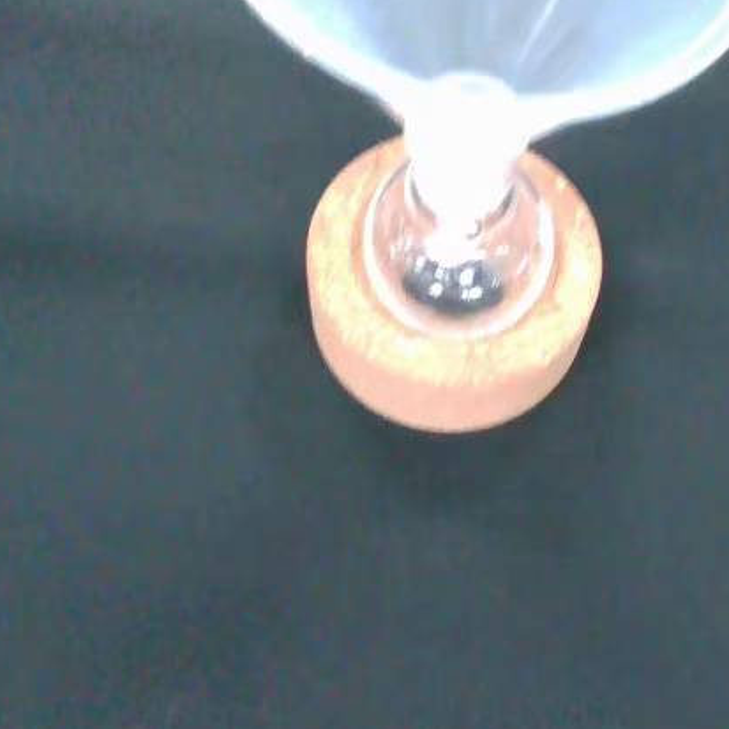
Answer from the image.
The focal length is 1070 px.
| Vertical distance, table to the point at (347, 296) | 3.1cm |
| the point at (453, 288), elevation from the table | 3.3cm |
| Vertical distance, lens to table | 27.7cm |
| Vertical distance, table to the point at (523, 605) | 0.0cm |
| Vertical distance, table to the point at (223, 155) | 0.0cm |
